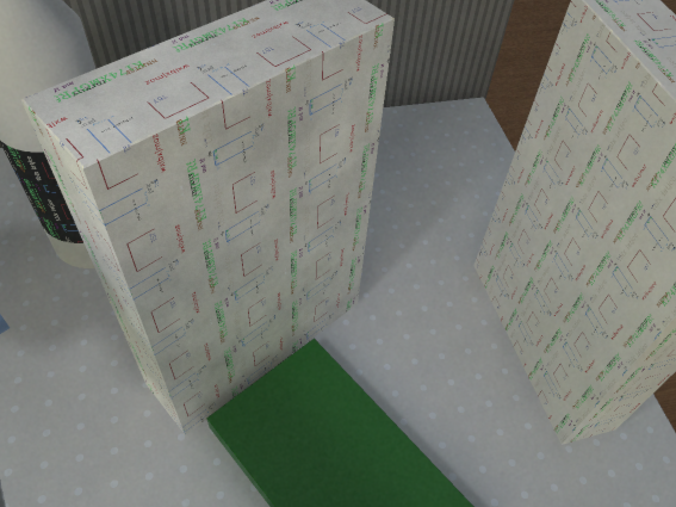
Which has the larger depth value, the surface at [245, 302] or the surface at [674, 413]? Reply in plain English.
The surface at [674, 413].

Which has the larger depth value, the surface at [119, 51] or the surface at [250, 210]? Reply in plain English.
The surface at [119, 51].

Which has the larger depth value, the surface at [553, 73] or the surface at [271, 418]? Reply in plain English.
The surface at [271, 418].

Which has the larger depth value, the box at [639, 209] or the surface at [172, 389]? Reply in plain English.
The surface at [172, 389].

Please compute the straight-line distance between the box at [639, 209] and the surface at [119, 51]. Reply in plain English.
53.5 centimetres or so.

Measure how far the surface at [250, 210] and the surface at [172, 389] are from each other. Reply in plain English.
About 15.8 centimetres.

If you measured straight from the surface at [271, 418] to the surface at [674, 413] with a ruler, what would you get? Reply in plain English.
Approximately 140.8 centimetres.

